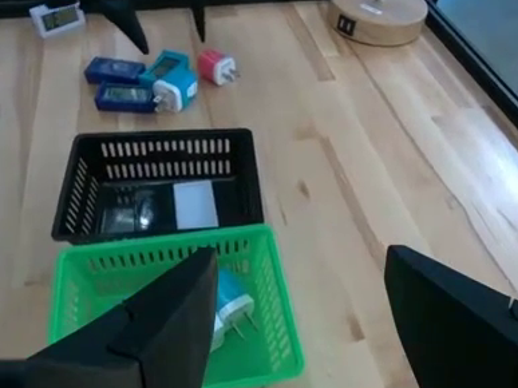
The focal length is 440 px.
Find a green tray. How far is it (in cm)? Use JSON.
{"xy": [105, 270], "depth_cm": 32.2}
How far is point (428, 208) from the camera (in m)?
0.424
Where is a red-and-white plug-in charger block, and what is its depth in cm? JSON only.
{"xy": [217, 66], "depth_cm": 50.4}
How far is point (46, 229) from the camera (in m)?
0.379
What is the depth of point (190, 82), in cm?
48.3
